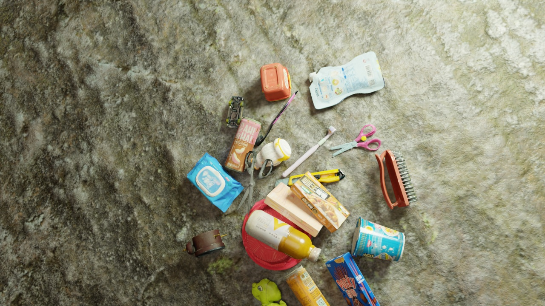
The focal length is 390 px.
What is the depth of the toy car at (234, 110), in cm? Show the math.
Edge pixels: (237, 96), (232, 128)
True size parallel to the image plane ≈ 9.2 cm
Size in pixels = sqrt((237 - 232)^2 + (128 - 96)^2) = 32 px
Depth = focal length * true size / size in pixels = 390 * 9.2 / 32 = 112.1 cm
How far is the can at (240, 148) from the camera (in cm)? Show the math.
Edge pixels: (252, 119), (233, 170)
True size parallel to the image plane ≈ 14.9 cm
Size in pixels = sqrt((252 - 233)^2 + (170 - 119)^2) = 54 px
Depth = focal length * true size / size in pixels = 390 * 14.9 / 54 = 107.6 cm
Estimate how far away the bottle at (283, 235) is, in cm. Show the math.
Edge pixels: (248, 218), (319, 255)
True size parallel to the image plane ≈ 19.5 cm
Size in pixels = sqrt((319 - 248)^2 + (255 - 218)^2) = 80 px
Depth = focal length * true size / size in pixels = 390 * 19.5 / 80 = 95.1 cm
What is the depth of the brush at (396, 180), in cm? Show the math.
Edge pixels: (386, 149), (403, 206)
True size parallel to the image plane ≈ 14.7 cm
Size in pixels = sqrt((403 - 386)^2 + (206 - 149)^2) = 59 px
Depth = focal length * true size / size in pixels = 390 * 14.7 / 59 = 97.2 cm
